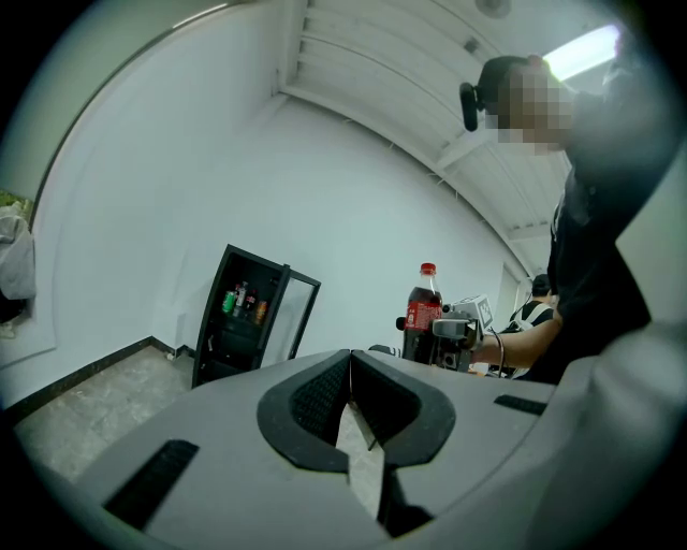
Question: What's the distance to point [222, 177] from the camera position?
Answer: ~41.4 inches

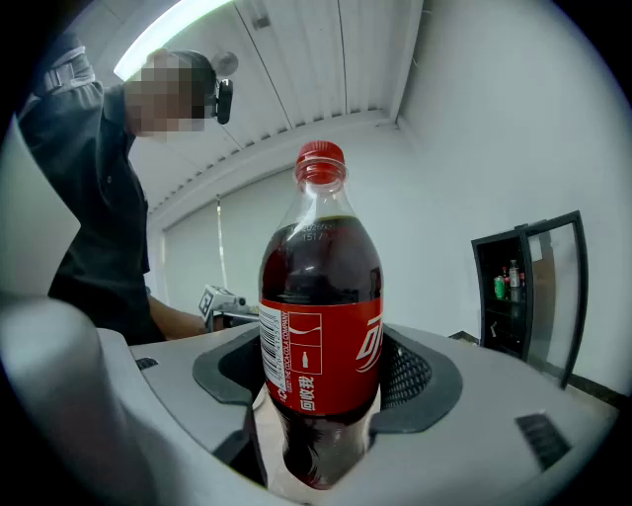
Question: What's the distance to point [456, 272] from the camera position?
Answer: ~46.3 inches

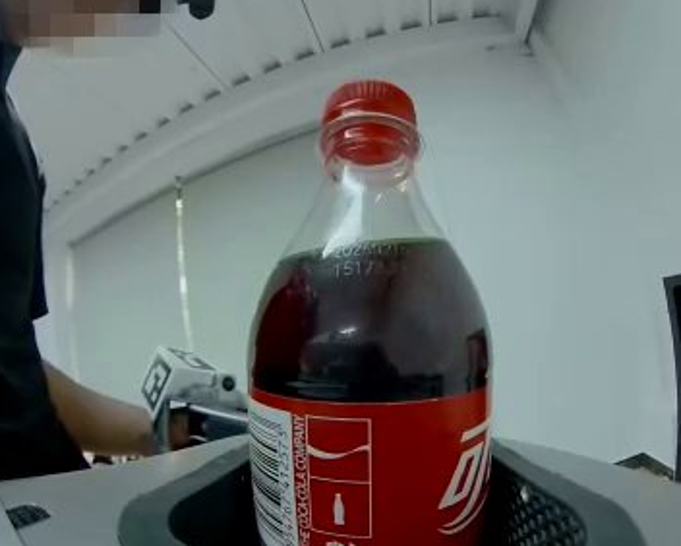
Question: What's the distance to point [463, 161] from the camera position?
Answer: ~57.3 inches

